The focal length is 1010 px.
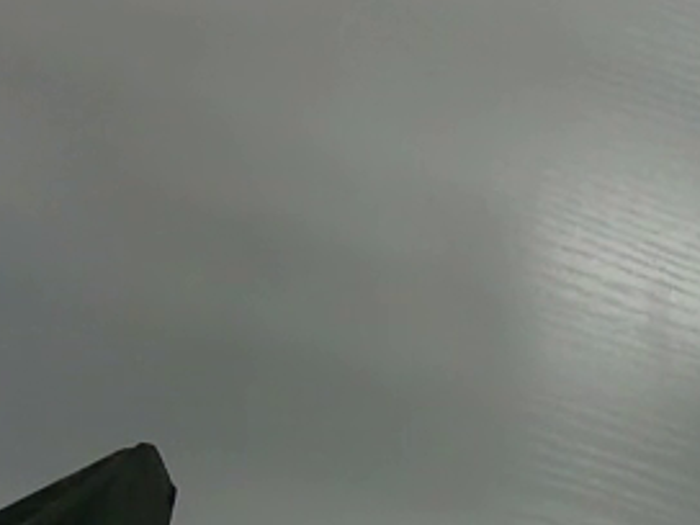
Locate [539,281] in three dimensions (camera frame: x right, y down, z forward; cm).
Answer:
(5.3, 0.5, 28.1)

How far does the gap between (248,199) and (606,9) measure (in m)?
0.111

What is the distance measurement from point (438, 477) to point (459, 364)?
1.32 inches

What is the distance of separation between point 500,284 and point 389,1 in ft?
0.271

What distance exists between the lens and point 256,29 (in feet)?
0.930

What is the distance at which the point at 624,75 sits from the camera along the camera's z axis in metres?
0.277

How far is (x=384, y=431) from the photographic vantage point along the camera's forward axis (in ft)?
0.939

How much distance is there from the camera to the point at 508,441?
0.284 m

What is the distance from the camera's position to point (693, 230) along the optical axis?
27.7 cm

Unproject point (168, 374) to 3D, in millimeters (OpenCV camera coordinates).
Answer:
(-50, 32, 290)

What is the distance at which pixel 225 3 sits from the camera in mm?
284

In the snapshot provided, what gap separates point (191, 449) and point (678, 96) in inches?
6.64

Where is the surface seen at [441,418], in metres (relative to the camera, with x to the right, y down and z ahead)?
(0.026, 0.044, 0.285)

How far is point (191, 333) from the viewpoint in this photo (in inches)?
11.36

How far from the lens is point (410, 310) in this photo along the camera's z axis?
284mm

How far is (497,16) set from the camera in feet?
0.914

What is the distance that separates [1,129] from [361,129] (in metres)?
0.096

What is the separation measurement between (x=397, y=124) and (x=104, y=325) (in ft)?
0.321
